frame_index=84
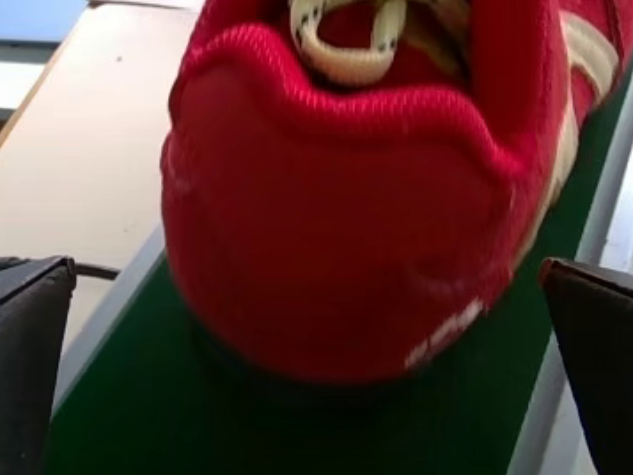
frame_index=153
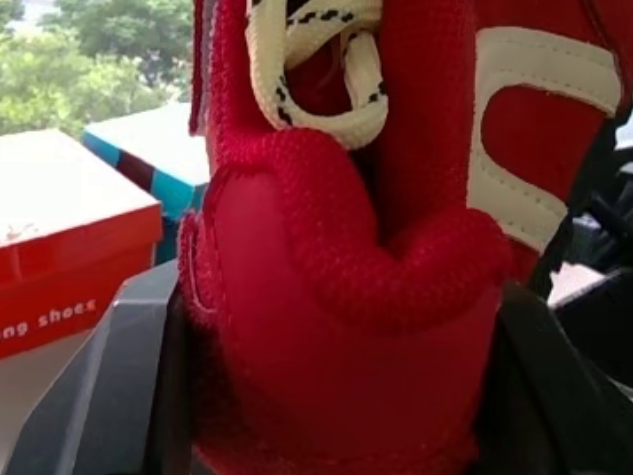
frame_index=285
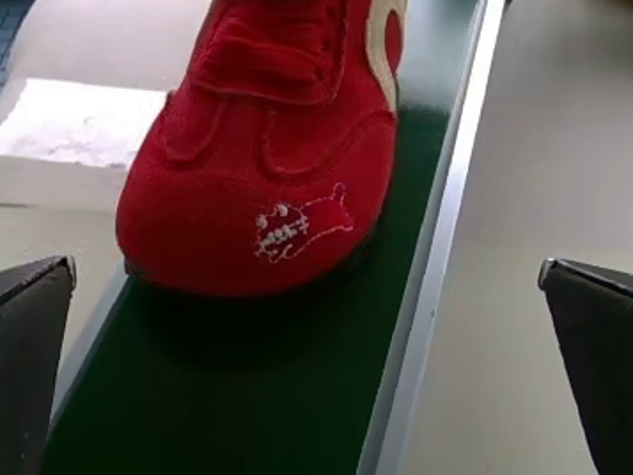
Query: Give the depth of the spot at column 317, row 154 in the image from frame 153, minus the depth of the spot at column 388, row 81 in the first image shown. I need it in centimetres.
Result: -2.9 cm
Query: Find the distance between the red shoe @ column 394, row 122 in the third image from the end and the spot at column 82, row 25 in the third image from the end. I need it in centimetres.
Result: Around 24.1 cm
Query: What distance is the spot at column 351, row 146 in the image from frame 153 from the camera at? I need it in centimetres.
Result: Around 7.8 cm
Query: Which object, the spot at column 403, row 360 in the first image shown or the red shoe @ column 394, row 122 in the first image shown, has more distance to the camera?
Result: The spot at column 403, row 360 in the first image shown
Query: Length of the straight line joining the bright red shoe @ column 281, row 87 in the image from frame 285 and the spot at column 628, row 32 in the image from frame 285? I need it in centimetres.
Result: Around 24.7 cm
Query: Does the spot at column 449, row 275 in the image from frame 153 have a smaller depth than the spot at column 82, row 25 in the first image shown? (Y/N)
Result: Y
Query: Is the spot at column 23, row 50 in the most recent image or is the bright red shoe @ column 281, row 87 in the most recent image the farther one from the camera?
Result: The spot at column 23, row 50 in the most recent image
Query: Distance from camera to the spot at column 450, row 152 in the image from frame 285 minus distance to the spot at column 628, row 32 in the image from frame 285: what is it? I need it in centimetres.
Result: Around -15.5 cm
